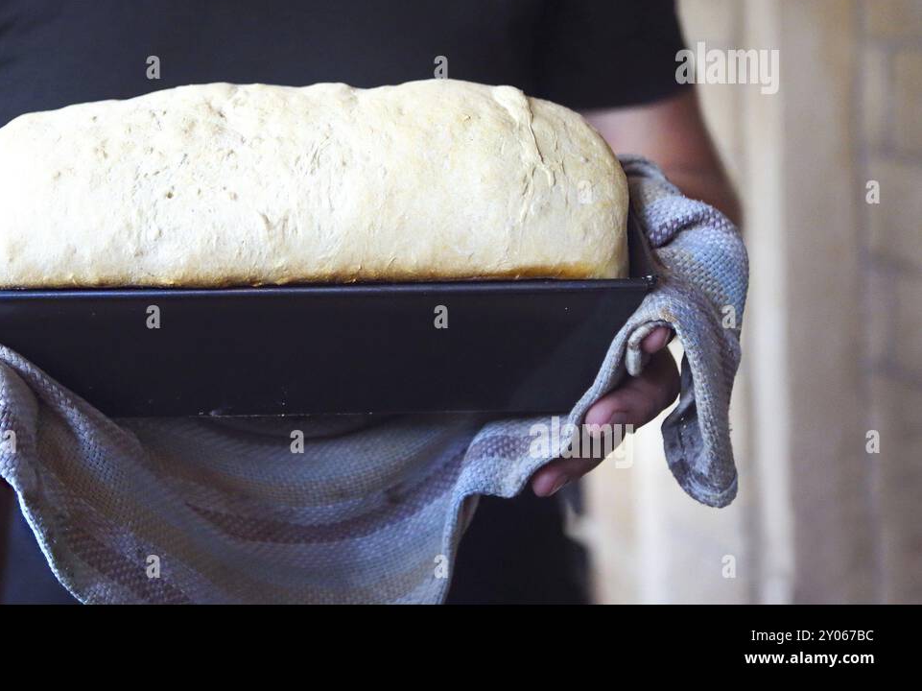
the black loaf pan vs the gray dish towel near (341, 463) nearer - The black loaf pan.
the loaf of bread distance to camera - 26.6 inches.
